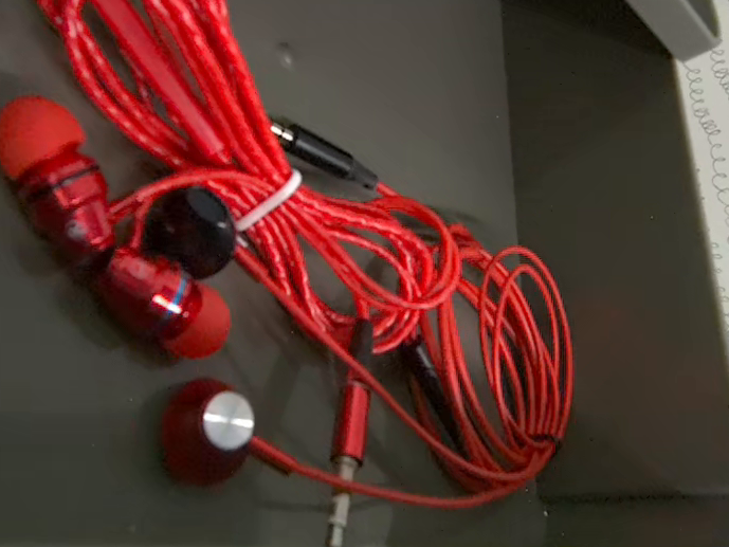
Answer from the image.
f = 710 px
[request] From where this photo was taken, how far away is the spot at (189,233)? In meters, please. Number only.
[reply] 0.116
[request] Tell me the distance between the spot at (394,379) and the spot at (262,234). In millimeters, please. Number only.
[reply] 47
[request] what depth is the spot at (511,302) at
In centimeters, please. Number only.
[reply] 19.0
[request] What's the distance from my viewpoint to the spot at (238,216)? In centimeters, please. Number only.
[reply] 12.6
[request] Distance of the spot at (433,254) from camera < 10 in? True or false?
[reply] true
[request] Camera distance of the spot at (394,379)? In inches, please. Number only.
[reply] 6.3
